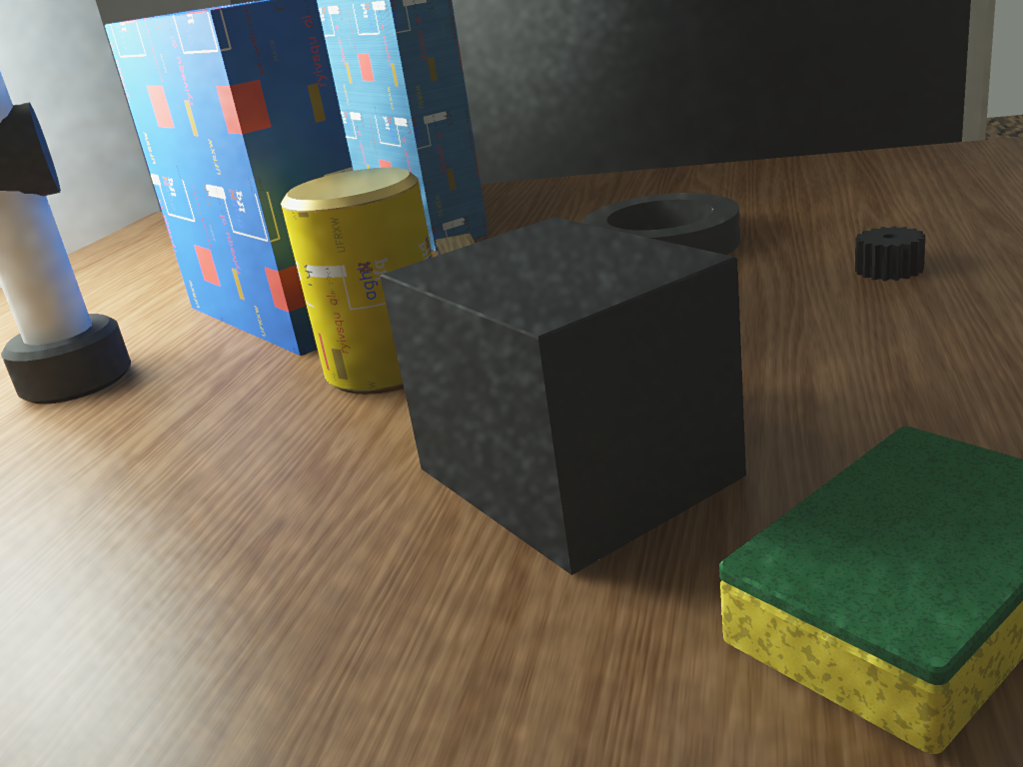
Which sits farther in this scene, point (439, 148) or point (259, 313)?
point (439, 148)

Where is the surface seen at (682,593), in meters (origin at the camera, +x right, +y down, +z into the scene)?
(0.060, 0.073, 0.320)

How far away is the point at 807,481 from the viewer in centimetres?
37.1

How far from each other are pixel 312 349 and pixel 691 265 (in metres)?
0.309

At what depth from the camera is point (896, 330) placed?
19.19 inches

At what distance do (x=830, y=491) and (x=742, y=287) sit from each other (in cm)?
28.7

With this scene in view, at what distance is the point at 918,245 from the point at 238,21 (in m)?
0.408

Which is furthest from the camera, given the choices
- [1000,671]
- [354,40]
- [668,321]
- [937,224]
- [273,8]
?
[354,40]

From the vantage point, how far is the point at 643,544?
1.143 feet

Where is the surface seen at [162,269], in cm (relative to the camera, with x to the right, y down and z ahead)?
(-31.0, -10.2, 81.7)

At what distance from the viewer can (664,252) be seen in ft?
1.170

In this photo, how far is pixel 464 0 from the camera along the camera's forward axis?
1.176m

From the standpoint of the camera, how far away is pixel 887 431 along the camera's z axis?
1.301 feet

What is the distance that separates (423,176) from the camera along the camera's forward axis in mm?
719

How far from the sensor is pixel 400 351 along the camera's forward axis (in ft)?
1.296

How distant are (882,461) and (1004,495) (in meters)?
0.040

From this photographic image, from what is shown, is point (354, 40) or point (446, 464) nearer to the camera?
point (446, 464)

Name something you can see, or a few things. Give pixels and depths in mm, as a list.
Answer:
- box (573,381): 311 mm
- gear (890,253): 546 mm
